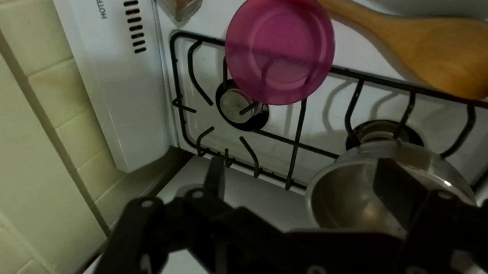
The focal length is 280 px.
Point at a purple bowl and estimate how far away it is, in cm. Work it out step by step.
Position in the image: (282, 53)
Opposite edges: (225, 52), (334, 52)
Apparent size = 334 − 225 = 109 px
Physical size ≈ 14.3 cm
Depth = focal length × physical size ÷ apparent size = 280 × 14.3 ÷ 109 = 36.7 cm
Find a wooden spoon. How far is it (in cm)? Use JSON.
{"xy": [419, 42], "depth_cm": 27.2}
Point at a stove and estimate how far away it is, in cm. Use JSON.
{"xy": [301, 164], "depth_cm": 45.7}
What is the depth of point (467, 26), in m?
0.252
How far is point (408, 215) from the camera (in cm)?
13.0
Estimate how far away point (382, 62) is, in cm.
31.1
